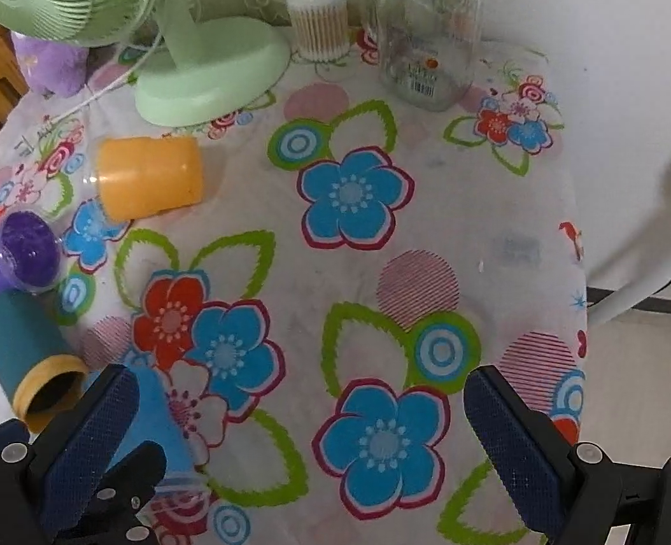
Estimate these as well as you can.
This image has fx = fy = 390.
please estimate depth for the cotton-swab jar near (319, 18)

0.307 m

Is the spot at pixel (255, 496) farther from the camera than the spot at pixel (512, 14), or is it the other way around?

the spot at pixel (512, 14)

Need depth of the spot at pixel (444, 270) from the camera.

0.256 m

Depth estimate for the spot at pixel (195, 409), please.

0.232 m

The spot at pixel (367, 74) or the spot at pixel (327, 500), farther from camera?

the spot at pixel (367, 74)

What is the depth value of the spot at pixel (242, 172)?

0.305 m

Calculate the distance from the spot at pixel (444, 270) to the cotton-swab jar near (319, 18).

0.252 m

